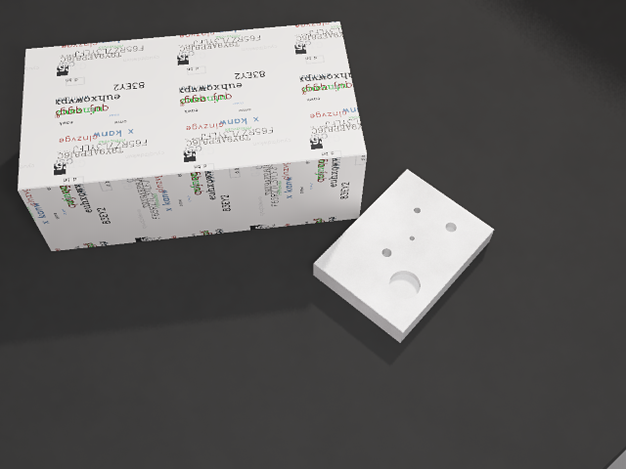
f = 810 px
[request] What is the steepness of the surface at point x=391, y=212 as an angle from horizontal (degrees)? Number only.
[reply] 0
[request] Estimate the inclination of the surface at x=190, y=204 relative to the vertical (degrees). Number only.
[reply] 0
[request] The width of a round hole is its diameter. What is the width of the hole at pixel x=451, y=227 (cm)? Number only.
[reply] 1
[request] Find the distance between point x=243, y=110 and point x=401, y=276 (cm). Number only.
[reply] 17
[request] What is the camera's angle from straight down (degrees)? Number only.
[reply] 30
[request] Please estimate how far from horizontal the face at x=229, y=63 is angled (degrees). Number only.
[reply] 0
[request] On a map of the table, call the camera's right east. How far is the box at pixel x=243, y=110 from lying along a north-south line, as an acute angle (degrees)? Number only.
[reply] 81
